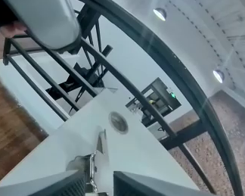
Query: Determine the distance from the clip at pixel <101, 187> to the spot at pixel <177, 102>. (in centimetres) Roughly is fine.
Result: about 628 centimetres
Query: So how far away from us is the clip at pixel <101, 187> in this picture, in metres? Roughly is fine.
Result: about 0.13 metres
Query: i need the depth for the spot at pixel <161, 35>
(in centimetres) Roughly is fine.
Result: about 465 centimetres
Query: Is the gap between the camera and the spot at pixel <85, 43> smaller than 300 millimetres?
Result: nope
